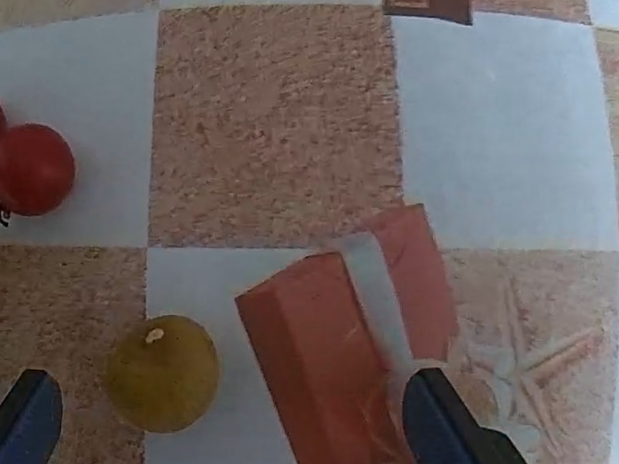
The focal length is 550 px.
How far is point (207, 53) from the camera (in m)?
0.139
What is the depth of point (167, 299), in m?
0.135
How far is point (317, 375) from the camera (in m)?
0.128
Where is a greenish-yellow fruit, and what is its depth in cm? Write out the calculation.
Location: (161, 371)
Edge pixels: (118, 414), (210, 335)
Size in the image = sqrt((210 - 118)**2 + (414 - 335)**2) = 121 px
True size ~ 2.7 cm
Depth = focal length * true size / size in the image = 550 * 2.7 / 121 = 12.3 cm
